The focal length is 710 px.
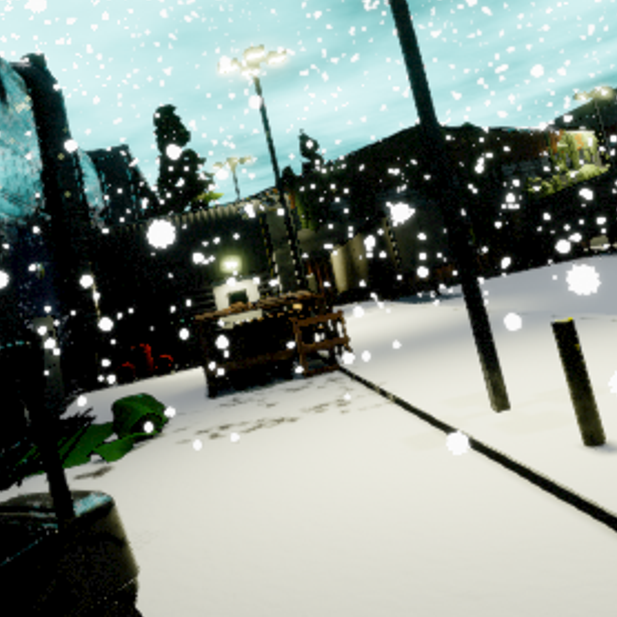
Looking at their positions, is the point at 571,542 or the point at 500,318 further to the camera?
the point at 500,318

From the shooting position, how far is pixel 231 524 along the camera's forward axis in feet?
24.7

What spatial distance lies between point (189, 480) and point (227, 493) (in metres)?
1.12

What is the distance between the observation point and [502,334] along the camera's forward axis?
51.8 ft

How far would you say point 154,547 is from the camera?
733 centimetres

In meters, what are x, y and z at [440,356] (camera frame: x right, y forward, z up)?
(2.50, 14.52, -0.80)

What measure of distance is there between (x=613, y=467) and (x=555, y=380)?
3.83m

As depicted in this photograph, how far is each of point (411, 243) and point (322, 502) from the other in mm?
24258

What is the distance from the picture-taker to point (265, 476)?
909 cm

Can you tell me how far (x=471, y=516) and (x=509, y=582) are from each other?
1.28 metres

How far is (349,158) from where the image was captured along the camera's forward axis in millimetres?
46106

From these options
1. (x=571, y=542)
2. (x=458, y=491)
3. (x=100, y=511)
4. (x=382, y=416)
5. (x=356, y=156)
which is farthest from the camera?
(x=356, y=156)

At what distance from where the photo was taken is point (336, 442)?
10.0 m

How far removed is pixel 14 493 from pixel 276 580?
636 centimetres

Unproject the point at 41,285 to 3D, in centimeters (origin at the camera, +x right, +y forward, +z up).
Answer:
(-791, 2045, 75)

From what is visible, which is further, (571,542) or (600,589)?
(571,542)

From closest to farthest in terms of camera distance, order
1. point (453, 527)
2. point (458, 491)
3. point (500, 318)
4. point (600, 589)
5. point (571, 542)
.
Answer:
point (600, 589) → point (571, 542) → point (453, 527) → point (458, 491) → point (500, 318)

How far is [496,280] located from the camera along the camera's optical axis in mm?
36301

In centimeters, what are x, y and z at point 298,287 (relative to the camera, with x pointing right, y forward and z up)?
(-44, 2482, 88)

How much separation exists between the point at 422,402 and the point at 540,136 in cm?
4186

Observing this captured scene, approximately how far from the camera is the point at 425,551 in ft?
19.8

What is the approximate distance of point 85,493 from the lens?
477 cm

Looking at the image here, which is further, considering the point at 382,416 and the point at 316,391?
the point at 316,391
